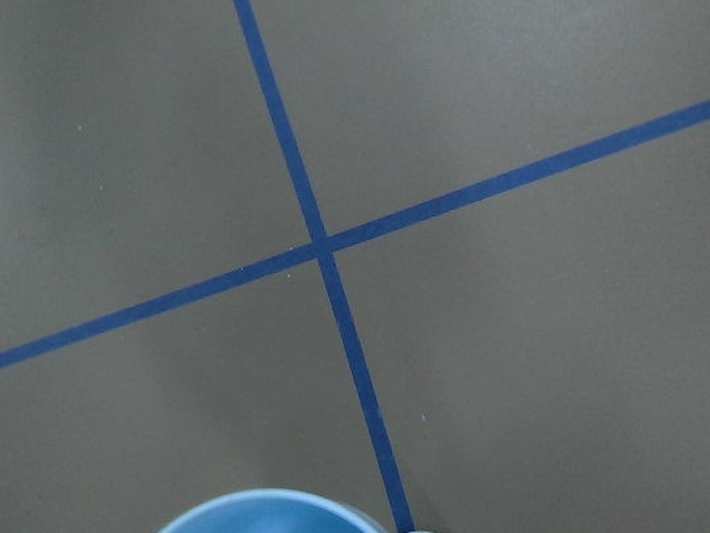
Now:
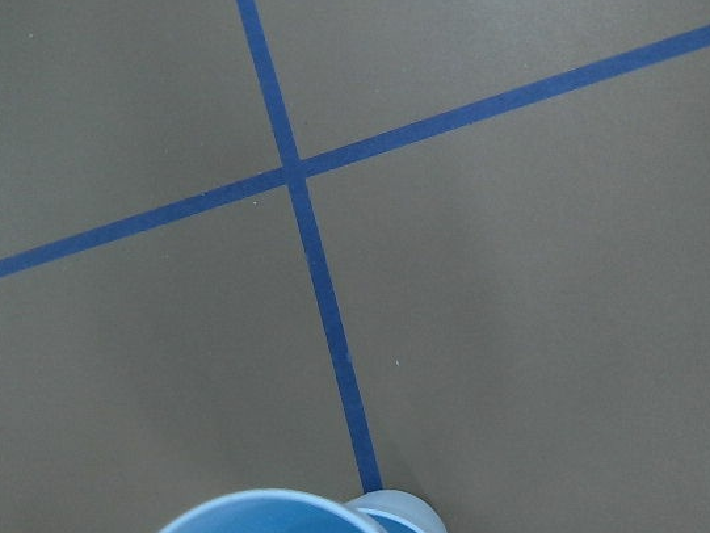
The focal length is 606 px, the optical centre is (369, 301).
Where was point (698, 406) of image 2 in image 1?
[696, 453]
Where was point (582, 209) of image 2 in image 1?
[584, 276]
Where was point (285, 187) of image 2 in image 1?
[315, 260]
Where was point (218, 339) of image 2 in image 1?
[262, 399]
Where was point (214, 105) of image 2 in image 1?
[249, 188]
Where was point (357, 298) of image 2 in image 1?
[385, 360]
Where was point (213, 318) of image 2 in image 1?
[256, 380]
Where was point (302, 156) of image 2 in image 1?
[329, 233]
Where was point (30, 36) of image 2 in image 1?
[80, 127]
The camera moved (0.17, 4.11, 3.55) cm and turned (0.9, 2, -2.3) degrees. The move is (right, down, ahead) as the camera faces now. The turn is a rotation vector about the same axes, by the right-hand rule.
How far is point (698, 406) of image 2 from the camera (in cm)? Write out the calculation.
In image 1: (696, 453)
Lens distortion: small
With the camera's turn undone = (696, 453) rotated by (-0.9, -2, 2.3) degrees = (664, 473)
Parallax in y = 473 − 406 = 67 px
Pixels from centre = 473 − 301 = 172 px
Depth = (focal length × move down − pixels from centre × move ahead) / parallax = (606 × 4.11 − 172 × 3.55) / 67 = (2490.66 − 610.6) / 67 = 1880.06 / 67 = 28.1 cm
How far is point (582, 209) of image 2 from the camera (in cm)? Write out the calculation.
In image 1: (584, 276)
Lens distortion: small
With the camera's turn undone = (584, 276) rotated by (-0.9, -2, 2.3) degrees = (561, 294)
Parallax in y = 294 − 209 = 85 px
Pixels from centre = 294 − 301 = -7 px
Depth = (focal length × move down − pixels from centre × move ahead) / parallax = (606 × 4.11 − (-7) × 3.55) / 85 = (2490.66 − (-24.85)) / 85 = 2515.51 / 85 = 29.6 cm
